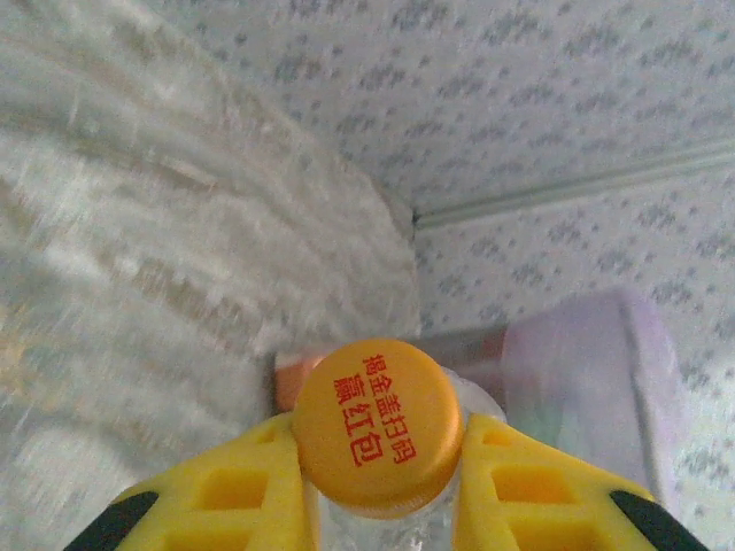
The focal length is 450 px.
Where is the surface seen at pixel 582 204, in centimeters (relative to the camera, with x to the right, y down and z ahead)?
(33.7, -11.5, 72.1)

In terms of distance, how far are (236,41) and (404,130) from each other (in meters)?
0.231

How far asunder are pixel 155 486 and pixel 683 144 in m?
0.773

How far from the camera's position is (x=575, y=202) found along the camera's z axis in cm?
72.5

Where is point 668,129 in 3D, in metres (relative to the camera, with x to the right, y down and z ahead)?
(0.393, -0.196, 0.593)

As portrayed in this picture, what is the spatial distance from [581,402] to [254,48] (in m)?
0.398

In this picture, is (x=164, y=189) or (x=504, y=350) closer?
(x=164, y=189)

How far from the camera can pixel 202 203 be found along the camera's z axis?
350 millimetres

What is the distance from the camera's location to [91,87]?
28.1 centimetres

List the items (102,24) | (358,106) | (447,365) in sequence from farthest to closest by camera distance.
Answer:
(358,106), (447,365), (102,24)

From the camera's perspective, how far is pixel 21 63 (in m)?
0.247

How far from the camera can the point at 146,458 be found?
0.278 metres

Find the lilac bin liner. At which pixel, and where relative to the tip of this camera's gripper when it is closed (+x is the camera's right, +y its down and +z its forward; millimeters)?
(597, 390), offset (149, 42, 206)

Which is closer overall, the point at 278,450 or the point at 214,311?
the point at 278,450

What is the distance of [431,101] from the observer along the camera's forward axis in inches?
19.86

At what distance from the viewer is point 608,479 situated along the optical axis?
65 millimetres

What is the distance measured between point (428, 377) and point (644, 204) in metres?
0.735

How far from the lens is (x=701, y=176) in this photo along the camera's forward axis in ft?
2.138
